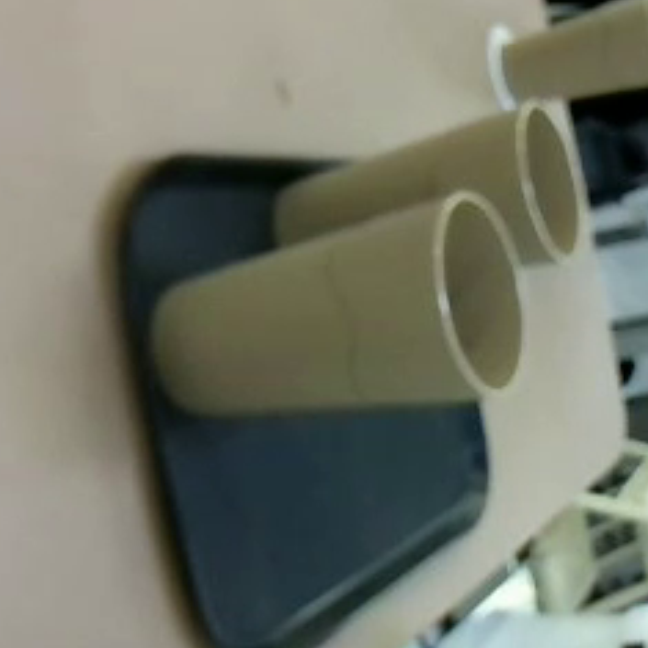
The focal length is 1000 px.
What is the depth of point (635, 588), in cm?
212.5
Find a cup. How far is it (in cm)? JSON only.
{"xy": [390, 312], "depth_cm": 38.9}
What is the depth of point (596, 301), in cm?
109.0
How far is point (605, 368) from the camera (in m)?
1.08
